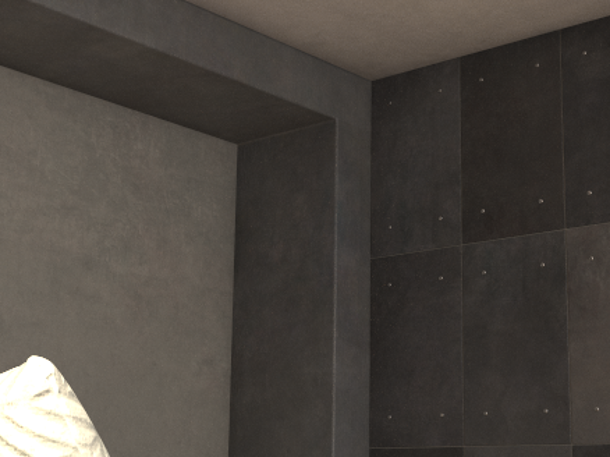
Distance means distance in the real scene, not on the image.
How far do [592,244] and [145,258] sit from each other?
89.2 inches

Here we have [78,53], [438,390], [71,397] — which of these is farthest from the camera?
[438,390]

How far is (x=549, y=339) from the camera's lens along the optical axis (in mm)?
5921

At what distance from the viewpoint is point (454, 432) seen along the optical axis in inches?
243

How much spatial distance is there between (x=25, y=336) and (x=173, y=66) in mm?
1478

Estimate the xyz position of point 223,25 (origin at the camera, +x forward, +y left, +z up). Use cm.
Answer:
(607, 40, 100)

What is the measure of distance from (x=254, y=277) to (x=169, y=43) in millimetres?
1619

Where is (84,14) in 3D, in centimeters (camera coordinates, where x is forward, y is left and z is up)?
(538, 97, 94)

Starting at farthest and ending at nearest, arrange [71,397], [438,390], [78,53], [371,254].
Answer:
1. [371,254]
2. [438,390]
3. [78,53]
4. [71,397]

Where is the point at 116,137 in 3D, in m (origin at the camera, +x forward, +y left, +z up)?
(6.42, 0.99, 0.48)

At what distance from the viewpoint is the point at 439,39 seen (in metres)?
6.35

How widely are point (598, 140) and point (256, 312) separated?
2.05m

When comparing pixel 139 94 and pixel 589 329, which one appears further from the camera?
pixel 139 94

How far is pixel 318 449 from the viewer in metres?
6.33

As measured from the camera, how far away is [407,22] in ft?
20.2

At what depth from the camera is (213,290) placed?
6.82 meters

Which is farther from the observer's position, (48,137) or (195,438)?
(195,438)

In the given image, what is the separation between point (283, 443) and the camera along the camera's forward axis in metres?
6.49

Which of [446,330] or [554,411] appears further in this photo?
[446,330]

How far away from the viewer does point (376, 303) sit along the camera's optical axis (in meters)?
6.63

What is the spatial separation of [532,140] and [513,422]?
54.8 inches

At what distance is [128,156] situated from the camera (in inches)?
255

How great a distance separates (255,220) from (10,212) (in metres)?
1.58
